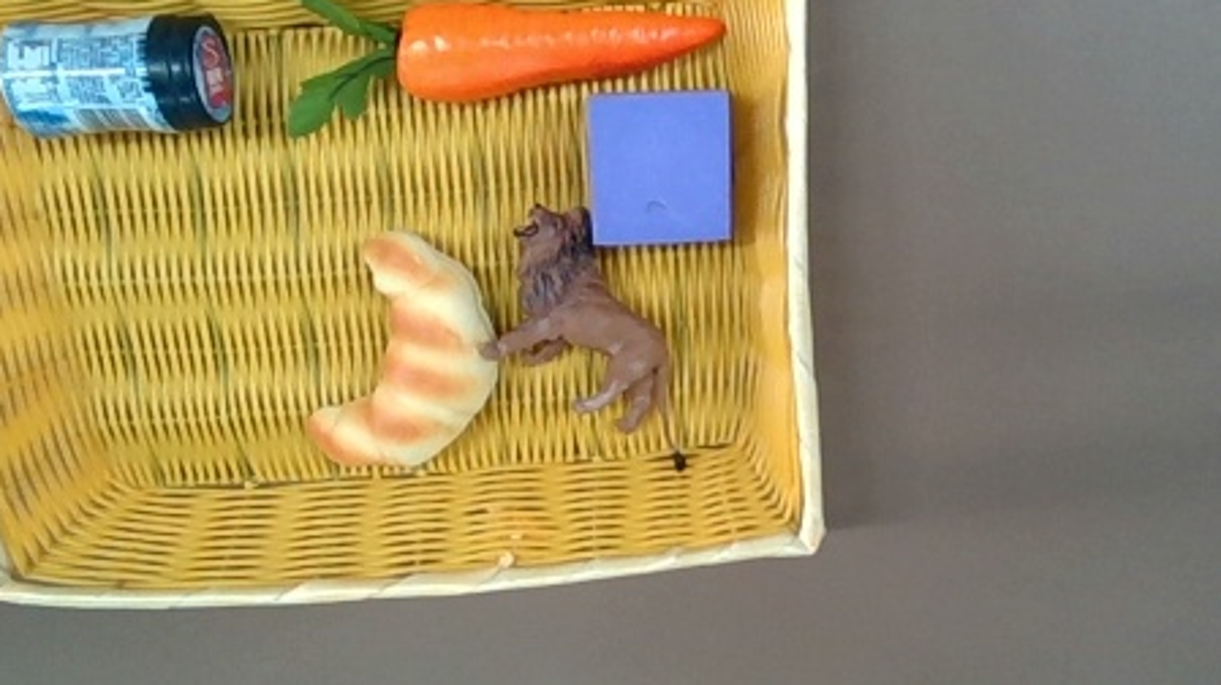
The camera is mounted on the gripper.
I'm curious how wide the purple block is. I need it in metres.
Answer: I'd say 0.060 m.
How much distance separates the camera from the toy carrot? I need it in metres.
Answer: The camera is 0.450 m from the toy carrot.
The yellow basket at pixel <140, 308> is how far from the purple block at pixel <659, 145>? I need it in metres.
Answer: Looks like 0.273 m.
